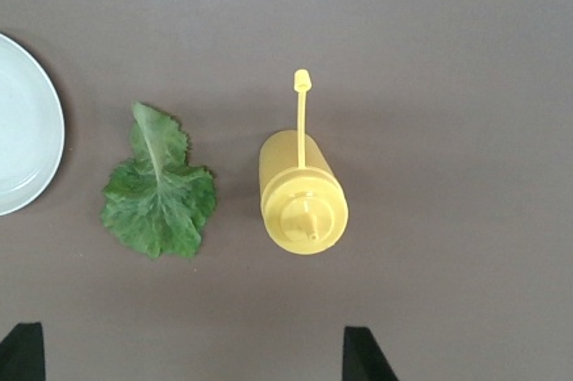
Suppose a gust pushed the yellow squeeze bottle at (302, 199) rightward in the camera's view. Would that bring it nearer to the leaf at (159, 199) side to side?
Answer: no
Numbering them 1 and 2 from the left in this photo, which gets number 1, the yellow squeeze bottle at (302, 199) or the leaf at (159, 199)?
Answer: the leaf
